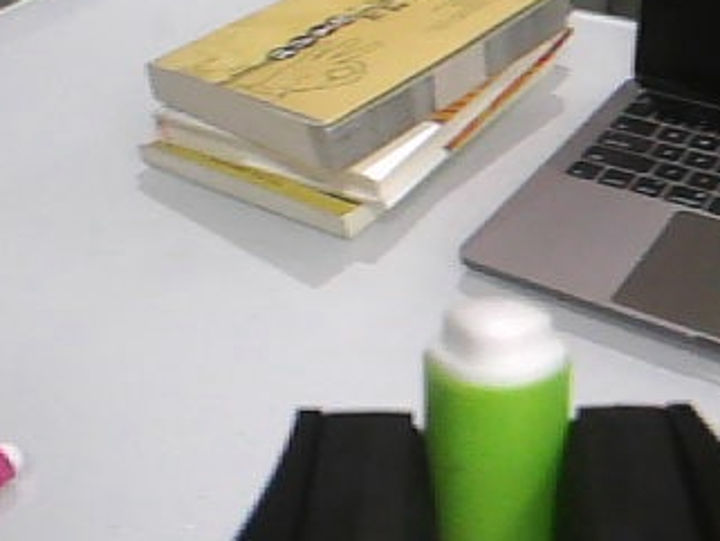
- shallower of the spot at (x=95, y=263) and the spot at (x=88, y=16): the spot at (x=95, y=263)
- depth reading for the spot at (x=324, y=371): 50.3 cm
- the spot at (x=478, y=373) distance from lens: 10.5 cm
- range to the spot at (x=631, y=259): 52.7 cm
- the spot at (x=283, y=396) distance from viewpoint: 49.5 cm
- camera range to the spot at (x=481, y=234): 55.7 cm
- estimated 3D distance, the spot at (x=95, y=263) to the spot at (x=481, y=234): 19.9 cm
